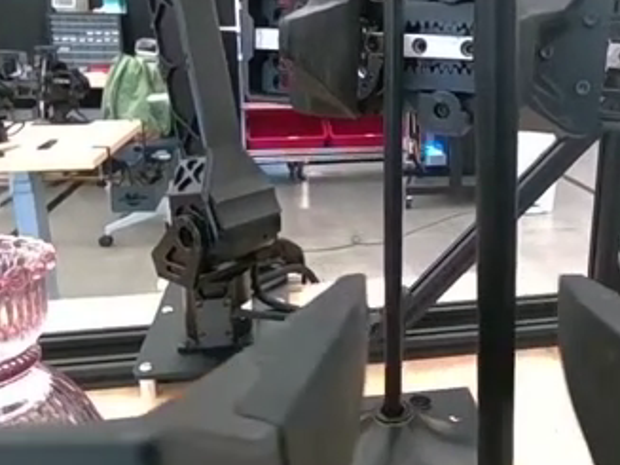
Which of the two, the spot at <36, 158> or the spot at <433, 403>, is further from the camera?

It's the spot at <36, 158>.

camera to the spot at <201, 111> distance pls

Looks like 490mm.

Which object lies further away from the lens, the spot at <173, 264> or the spot at <14, 114>?

The spot at <14, 114> lies farther out.

